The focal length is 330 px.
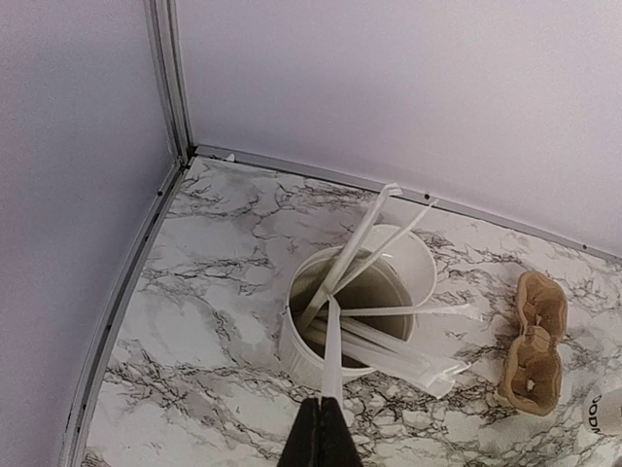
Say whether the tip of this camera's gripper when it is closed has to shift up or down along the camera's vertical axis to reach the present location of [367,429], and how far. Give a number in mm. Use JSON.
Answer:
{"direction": "down", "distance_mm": 167}

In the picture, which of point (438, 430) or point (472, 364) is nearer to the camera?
point (438, 430)

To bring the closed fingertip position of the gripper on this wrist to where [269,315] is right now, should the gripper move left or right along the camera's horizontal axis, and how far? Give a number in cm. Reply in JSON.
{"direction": "left", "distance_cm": 5.9}

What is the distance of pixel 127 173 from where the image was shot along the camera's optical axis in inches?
15.96

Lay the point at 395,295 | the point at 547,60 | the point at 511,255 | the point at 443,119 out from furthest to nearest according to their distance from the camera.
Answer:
the point at 511,255, the point at 443,119, the point at 547,60, the point at 395,295

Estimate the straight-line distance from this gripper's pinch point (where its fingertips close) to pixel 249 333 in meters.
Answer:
0.303

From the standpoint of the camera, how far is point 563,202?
493 millimetres

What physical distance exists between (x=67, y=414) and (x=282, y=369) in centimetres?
30.3

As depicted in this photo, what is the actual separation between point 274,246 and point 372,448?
0.944ft

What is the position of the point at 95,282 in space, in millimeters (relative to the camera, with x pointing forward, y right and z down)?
(372, -298, 58)

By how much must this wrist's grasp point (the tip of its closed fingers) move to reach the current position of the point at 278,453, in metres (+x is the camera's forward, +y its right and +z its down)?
(0.217, -0.044, 0.184)

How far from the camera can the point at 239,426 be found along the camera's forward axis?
12.62 inches

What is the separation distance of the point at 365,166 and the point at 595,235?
538mm

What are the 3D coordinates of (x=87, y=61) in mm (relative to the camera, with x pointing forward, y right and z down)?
(255, -243, -189)

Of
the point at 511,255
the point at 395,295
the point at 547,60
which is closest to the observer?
the point at 395,295

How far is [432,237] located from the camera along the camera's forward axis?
0.491 meters

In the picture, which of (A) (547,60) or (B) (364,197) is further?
(B) (364,197)

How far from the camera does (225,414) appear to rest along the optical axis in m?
0.325

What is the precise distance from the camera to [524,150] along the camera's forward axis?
1.405 ft

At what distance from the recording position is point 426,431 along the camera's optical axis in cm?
34.0

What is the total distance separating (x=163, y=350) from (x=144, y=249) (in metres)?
0.177

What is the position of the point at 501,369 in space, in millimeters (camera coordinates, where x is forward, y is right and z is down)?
(391, 262, 183)

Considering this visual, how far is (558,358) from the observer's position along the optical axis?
0.359m

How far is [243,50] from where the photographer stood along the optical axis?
1.261 feet

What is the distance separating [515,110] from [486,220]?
21.4cm

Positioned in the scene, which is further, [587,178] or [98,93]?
[587,178]

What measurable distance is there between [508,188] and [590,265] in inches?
10.90
